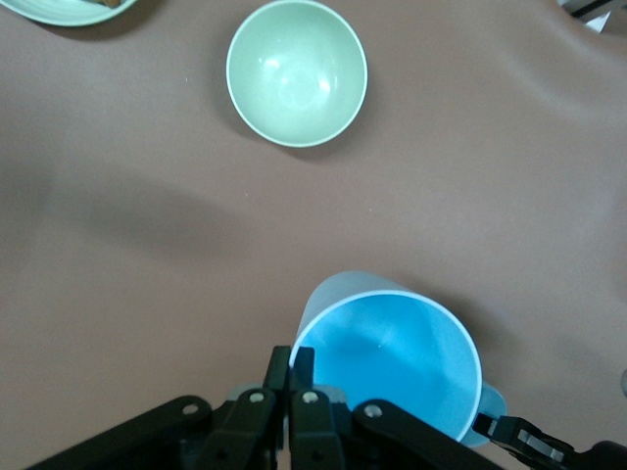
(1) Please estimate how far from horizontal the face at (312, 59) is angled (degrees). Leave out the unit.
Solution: 17
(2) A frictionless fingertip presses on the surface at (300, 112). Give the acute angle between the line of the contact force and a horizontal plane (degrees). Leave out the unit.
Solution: 72
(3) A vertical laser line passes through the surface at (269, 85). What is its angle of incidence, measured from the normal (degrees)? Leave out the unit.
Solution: 13
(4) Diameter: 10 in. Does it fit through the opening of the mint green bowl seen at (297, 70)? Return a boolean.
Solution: false
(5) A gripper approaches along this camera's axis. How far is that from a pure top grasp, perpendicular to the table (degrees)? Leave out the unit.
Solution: 11
